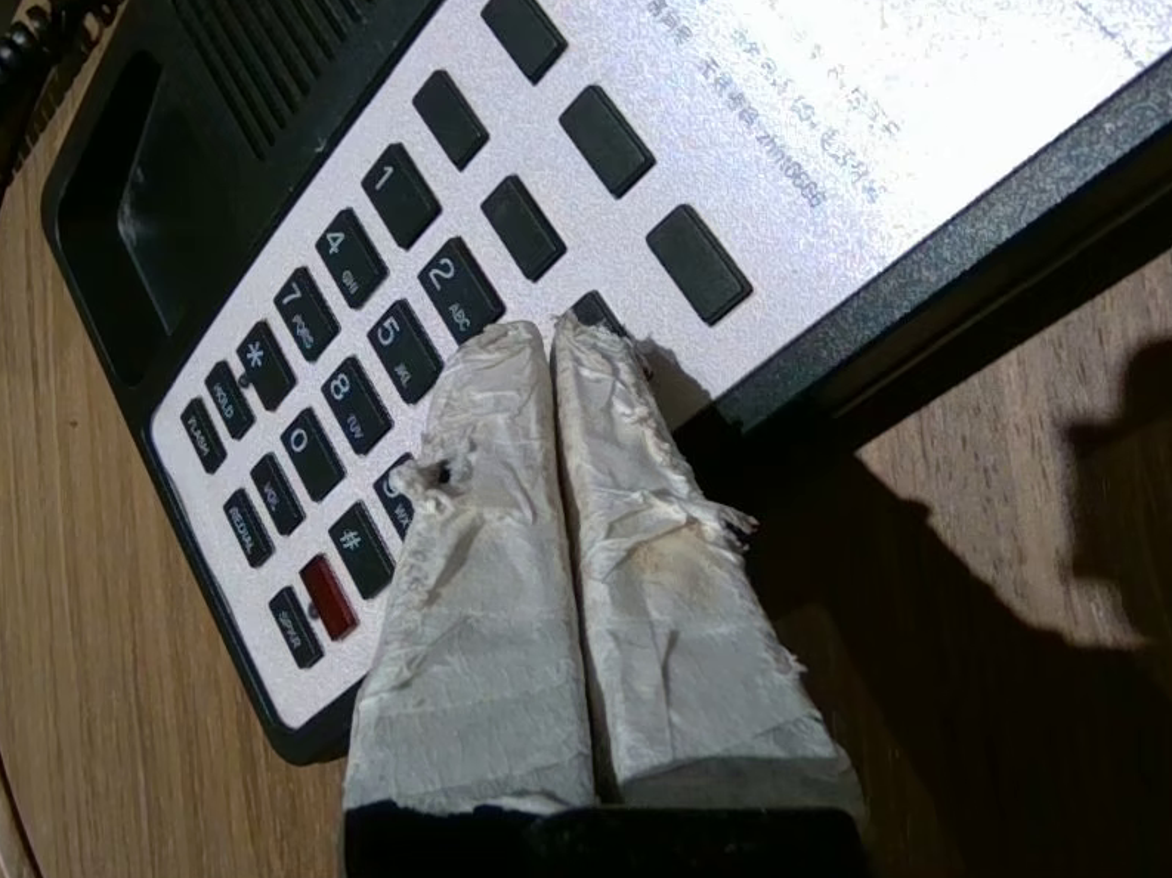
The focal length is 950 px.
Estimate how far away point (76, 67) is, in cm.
29.0
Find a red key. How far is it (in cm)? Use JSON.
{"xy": [318, 578], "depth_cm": 18.1}
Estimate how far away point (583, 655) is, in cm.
8.3
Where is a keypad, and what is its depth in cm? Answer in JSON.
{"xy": [455, 286], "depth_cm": 15.9}
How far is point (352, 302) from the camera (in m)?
0.174
